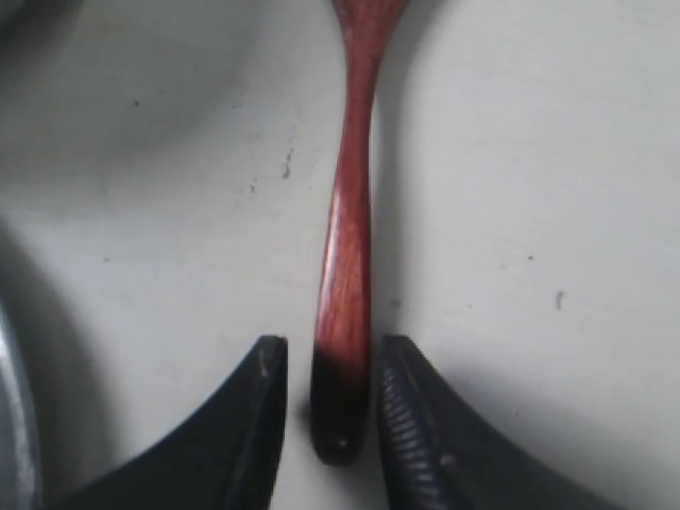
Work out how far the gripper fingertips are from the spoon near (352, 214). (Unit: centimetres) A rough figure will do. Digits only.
4
